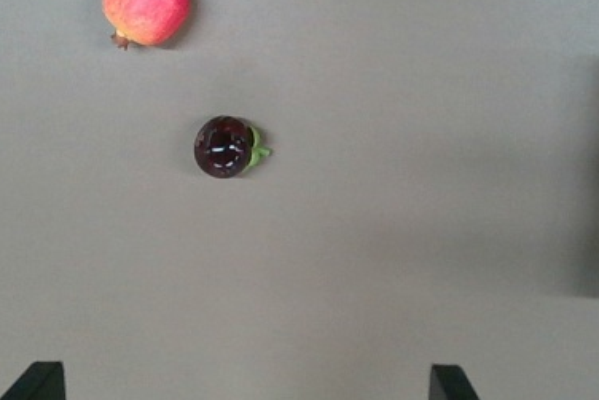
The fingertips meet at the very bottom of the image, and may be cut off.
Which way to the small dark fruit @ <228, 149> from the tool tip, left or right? Left!
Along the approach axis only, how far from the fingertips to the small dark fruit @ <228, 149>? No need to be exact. I'd say 17 inches.
